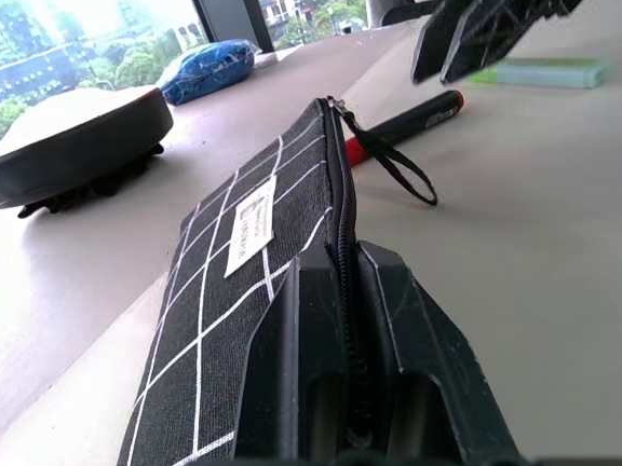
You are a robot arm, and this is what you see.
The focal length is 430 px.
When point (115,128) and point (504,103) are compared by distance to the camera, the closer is point (504,103).
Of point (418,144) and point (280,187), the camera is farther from point (418,144).
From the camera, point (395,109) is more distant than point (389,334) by 29.8cm.
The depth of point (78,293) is 27.0cm.
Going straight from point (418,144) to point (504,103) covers 7.4cm.
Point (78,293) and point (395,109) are 27.9cm apart.
